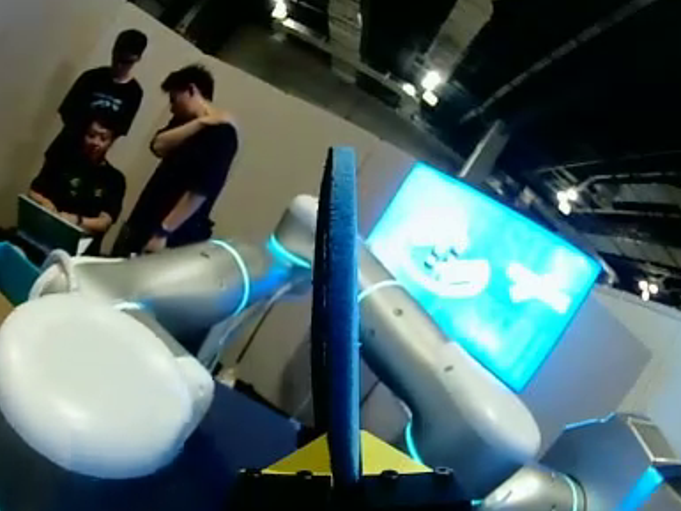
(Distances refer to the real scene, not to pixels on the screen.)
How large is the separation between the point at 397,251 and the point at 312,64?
548.1 cm

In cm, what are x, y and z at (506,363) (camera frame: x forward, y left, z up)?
(142.3, -70.3, -44.6)

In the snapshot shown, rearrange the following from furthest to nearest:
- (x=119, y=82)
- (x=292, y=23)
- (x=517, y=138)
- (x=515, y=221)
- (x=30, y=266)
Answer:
1. (x=292, y=23)
2. (x=517, y=138)
3. (x=119, y=82)
4. (x=515, y=221)
5. (x=30, y=266)

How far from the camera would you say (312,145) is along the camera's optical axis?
2283mm

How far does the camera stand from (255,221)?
230.5 centimetres

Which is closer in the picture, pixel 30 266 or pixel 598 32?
pixel 30 266

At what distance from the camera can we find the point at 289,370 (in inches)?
88.37

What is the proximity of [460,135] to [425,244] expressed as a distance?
15.551 feet

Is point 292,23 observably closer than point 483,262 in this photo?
No

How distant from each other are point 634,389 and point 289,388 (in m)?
2.355

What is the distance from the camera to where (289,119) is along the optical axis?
2323 millimetres

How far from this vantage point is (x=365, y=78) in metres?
5.889

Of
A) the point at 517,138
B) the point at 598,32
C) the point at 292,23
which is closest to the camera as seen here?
the point at 598,32

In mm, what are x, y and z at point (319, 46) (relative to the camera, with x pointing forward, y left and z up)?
(5816, 387, 3662)

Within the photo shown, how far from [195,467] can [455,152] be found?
232.90 inches

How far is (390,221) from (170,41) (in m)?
2.057

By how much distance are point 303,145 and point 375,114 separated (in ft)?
13.473

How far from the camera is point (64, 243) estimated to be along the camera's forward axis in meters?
1.264

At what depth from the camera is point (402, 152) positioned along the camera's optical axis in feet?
7.127

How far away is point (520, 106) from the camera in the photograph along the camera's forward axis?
446.6 cm

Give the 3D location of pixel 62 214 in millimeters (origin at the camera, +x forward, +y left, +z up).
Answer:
(1570, 1460, 251)

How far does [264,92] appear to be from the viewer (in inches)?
93.28

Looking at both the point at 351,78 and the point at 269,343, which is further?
the point at 351,78
